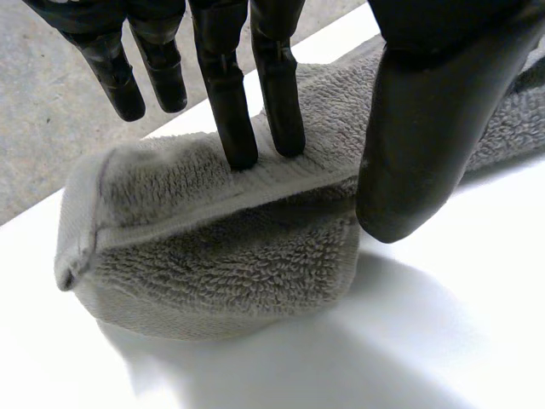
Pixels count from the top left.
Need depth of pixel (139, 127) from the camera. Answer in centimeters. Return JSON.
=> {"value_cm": 62.0}
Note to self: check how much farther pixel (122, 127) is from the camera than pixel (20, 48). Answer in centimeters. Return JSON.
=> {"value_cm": 10.2}
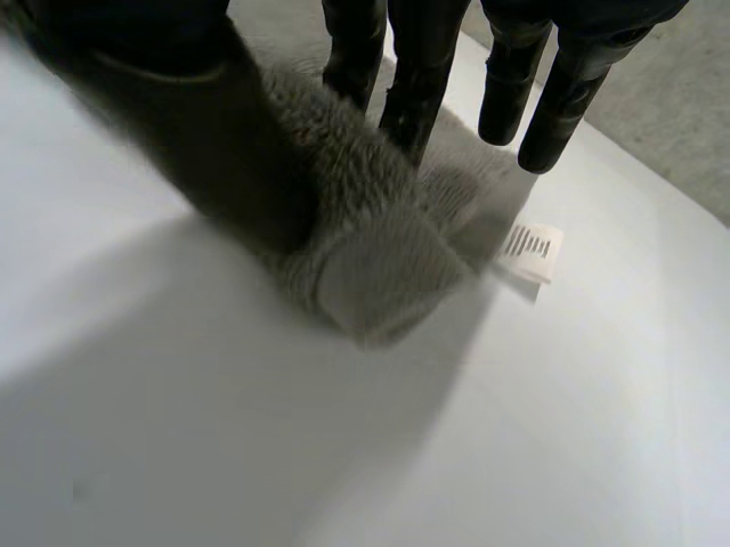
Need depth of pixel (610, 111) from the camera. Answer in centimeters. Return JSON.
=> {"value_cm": 55.3}
